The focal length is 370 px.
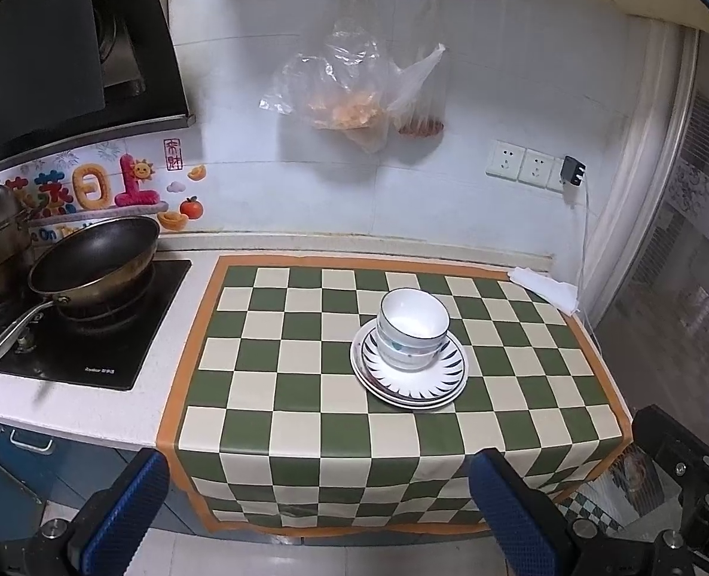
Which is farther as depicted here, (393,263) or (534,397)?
(393,263)

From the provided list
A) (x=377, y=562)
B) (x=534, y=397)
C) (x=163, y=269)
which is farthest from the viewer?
(x=377, y=562)

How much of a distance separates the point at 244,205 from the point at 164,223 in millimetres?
228

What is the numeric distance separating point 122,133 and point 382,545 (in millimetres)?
1390

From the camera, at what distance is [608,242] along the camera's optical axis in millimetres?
778

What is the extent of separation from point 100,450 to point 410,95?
859 millimetres

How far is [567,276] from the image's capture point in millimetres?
992

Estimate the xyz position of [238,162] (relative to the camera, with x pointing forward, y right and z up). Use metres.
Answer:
(0.788, -0.259, 0.298)

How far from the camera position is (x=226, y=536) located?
3.110ft

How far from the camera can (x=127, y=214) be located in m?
0.830

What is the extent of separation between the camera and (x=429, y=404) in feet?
1.799

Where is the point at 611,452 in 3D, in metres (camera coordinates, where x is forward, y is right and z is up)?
(0.571, 0.551, -0.310)

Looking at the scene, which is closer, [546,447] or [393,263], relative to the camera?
[546,447]

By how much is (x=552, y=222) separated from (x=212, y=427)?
0.967 m

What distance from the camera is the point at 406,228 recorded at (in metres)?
0.926

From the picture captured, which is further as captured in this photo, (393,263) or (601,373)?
(393,263)

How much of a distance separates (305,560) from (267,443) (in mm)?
784

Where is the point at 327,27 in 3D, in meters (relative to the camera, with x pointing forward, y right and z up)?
(0.527, -0.033, 0.464)

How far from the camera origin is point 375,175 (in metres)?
0.833

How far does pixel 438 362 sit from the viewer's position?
63.1 centimetres

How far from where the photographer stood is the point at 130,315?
0.657m

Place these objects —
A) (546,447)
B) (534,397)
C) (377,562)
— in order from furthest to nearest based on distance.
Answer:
1. (377,562)
2. (534,397)
3. (546,447)

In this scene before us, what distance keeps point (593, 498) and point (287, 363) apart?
3.686 ft
